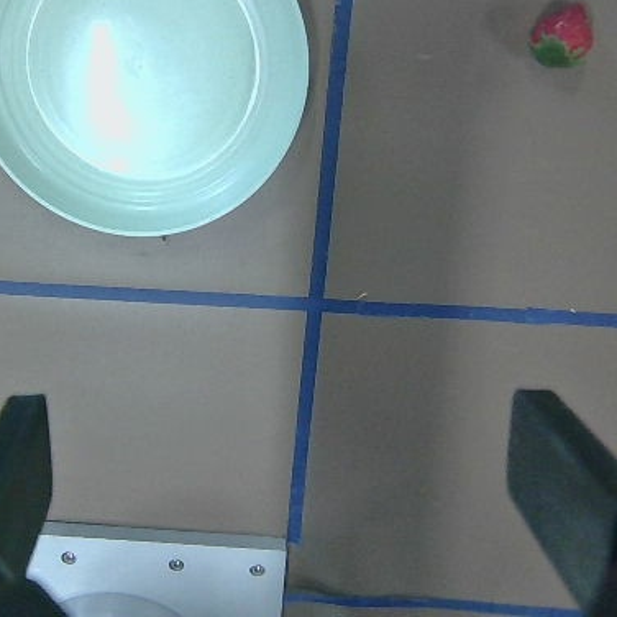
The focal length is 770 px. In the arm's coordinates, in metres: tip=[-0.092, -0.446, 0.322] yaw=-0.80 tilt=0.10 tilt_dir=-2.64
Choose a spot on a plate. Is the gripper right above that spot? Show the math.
Plate: pixel (135, 43)
Where the gripper would land: (268, 130)
Gap right in the picture ≈ -0.077 m
Gap up in the picture ≈ 0.050 m
Picture right, in the arm's axes = (cos(yaw), sin(yaw)) = (cos(-0.80), sin(-0.80)) = (0.697, -0.717)
Picture up, in the arm's axes = (-sin(yaw), cos(yaw)) = (0.717, 0.697)
Move = gap right × picture right + gap up × picture up = -0.077 × (0.697, -0.717) + 0.050 × (0.717, 0.697) = (-0.018, 0.090) m
New position = tip + move = (-0.092, -0.446) + (-0.018, 0.090) = (-0.110, -0.356) m
Length of the move = √((-0.018)² + 0.090²) = 0.092 m
Lined up (within 0.02 m)? 0.092 ≥ 0.02, so no
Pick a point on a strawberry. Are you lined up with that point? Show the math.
Strawberry: pixel (562, 38)
Where the gripper would land: (268, 130)
Gap right in the picture ≈ 0.158 m
Gap up in the picture ≈ 0.051 m
Picture right, in the arm's axes = (cos(yaw), sin(yaw)) = (cos(-0.80), sin(-0.80)) = (0.697, -0.717)
Picture up, in the arm's axes = (-sin(yaw), cos(yaw)) = (0.717, 0.697)
Move = gap right × picture right + gap up × picture up = 0.158 × (0.697, -0.717) + 0.051 × (0.717, 0.697) = (0.147, -0.078) m
New position = tip + move = (-0.092, -0.446) + (0.147, -0.078) = (0.055, -0.524) m
Length of the move = √(0.147² + (-0.078)²) = 0.166 m
Lined up (within 0.02 m)? 0.166 ≥ 0.02, so no
